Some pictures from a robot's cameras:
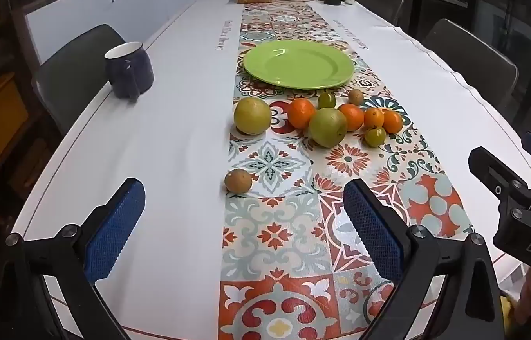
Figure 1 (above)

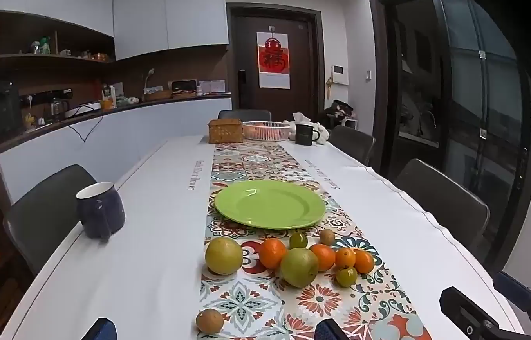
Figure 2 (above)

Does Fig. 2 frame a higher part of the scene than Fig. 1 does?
yes
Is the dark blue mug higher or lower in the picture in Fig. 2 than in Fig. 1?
lower
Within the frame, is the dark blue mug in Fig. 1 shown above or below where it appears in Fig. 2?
above
